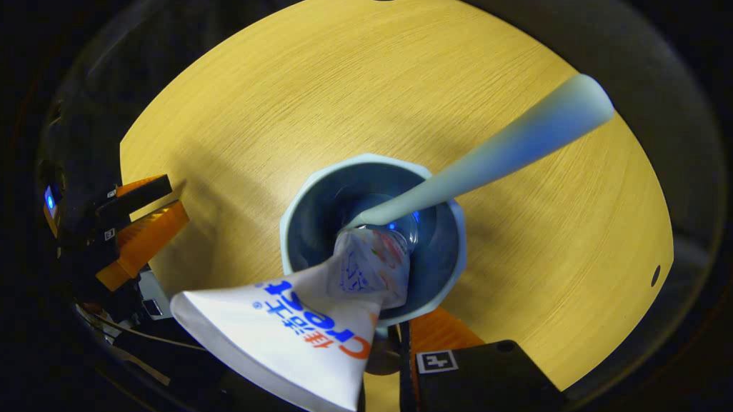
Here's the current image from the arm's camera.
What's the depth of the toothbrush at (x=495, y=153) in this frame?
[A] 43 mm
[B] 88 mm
[A] 43 mm

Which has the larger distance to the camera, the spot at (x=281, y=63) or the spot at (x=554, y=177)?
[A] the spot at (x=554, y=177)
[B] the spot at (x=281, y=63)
[B] the spot at (x=281, y=63)

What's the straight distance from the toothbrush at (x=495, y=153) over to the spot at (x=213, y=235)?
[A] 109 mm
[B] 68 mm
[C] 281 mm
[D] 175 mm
[C] 281 mm

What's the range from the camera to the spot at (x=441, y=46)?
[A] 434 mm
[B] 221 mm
[B] 221 mm

